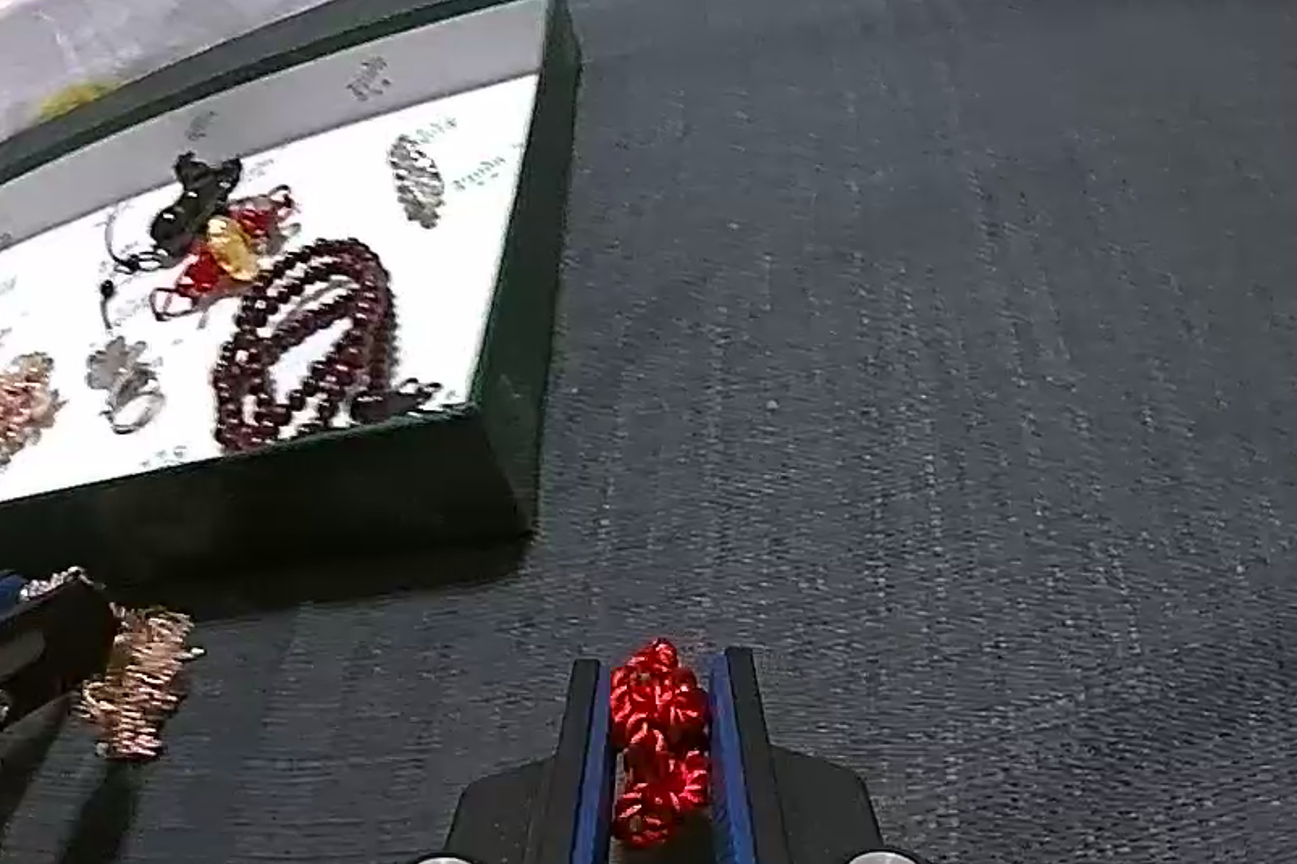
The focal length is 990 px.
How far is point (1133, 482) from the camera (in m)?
0.166
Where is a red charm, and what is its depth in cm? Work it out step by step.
Location: (663, 721)
Opposite edges: (657, 640), (663, 842)
Apparent size = √((663 - 657)² + (842 - 640)²) = 202 px
True size ≈ 2.6 cm
Distance from the camera = focal length · true size / apparent size = 990 · 2.6 / 202 = 12.7 cm
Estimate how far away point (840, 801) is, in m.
0.093
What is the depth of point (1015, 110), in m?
0.254
